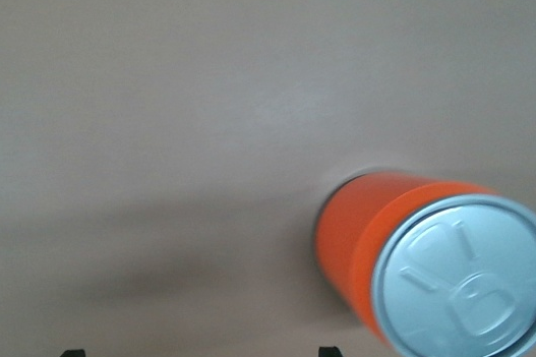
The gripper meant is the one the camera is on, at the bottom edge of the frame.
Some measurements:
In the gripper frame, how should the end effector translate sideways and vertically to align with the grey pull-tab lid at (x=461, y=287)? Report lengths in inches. right by 8.5 inches, down by 1.1 inches
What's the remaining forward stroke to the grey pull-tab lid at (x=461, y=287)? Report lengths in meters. 0.173 meters
